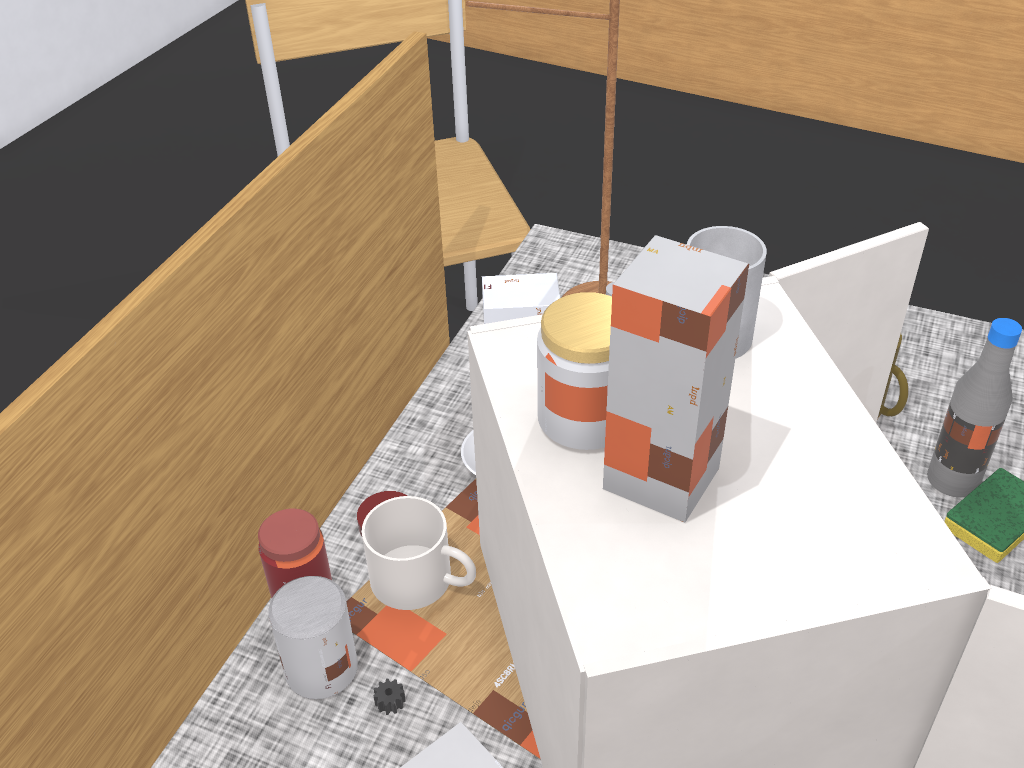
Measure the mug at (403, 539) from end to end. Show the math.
True size ~ 11.9 cm
Opposite edges: (384, 501), (434, 600)
Size in pixels = sqrt((434 - 384)**2 + (600 - 501)**2) = 111 px
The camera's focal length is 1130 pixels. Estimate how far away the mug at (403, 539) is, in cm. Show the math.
Depth = focal length * true size / size in pixels = 1130 * 11.9 / 111 = 121.1 cm
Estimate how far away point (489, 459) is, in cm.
106.4
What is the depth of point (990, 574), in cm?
122.6
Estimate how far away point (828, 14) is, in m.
3.17
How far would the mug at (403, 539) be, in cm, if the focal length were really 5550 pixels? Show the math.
Depth = focal length * true size / size in pixels = 5550 * 11.9 / 111 = 595.0 cm
